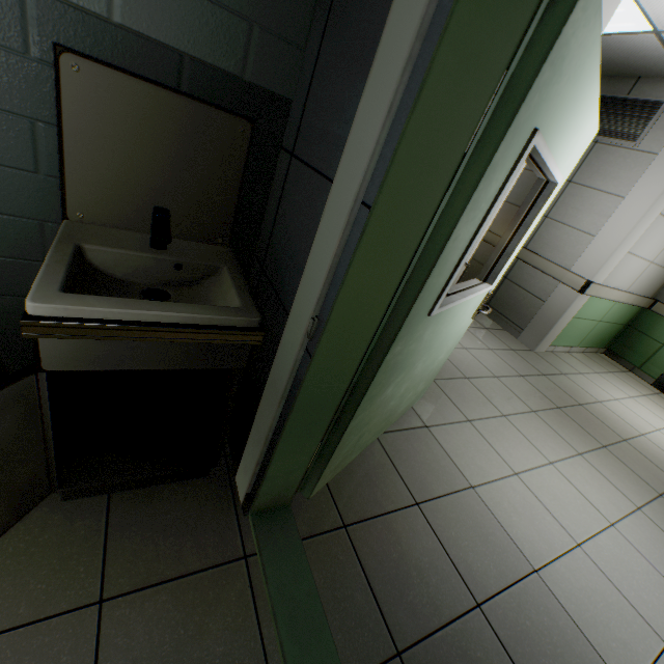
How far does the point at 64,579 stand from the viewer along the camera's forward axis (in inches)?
45.3

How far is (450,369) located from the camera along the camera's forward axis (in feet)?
11.2

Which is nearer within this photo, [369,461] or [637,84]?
[369,461]

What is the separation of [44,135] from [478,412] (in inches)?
127

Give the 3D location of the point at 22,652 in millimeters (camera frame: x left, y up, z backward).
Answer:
(925, -956, -991)

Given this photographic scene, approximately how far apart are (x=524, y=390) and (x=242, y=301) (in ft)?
11.6

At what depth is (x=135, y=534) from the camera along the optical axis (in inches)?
52.2

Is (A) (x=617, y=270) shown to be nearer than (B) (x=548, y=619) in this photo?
No

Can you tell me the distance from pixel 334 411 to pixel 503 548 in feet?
4.71

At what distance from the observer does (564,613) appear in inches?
66.1

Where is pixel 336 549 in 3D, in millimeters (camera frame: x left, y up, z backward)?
(-22, -1015, -1551)

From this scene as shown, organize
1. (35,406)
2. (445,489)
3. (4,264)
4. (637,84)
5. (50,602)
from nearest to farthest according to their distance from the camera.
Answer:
(35,406) < (50,602) < (4,264) < (445,489) < (637,84)

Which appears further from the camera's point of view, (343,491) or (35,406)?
(343,491)

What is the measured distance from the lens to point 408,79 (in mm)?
744

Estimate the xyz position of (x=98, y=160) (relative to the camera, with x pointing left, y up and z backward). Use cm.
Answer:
(82, 60, -116)

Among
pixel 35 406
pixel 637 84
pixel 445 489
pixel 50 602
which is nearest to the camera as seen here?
pixel 35 406

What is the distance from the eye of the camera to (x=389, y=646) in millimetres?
1312

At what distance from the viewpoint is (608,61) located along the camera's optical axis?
3820 mm

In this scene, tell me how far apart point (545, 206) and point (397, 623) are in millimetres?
2230

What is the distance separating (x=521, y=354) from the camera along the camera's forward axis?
14.8 feet

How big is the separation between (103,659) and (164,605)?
19 cm

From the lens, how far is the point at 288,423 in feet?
4.05

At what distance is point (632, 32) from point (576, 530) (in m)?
4.48
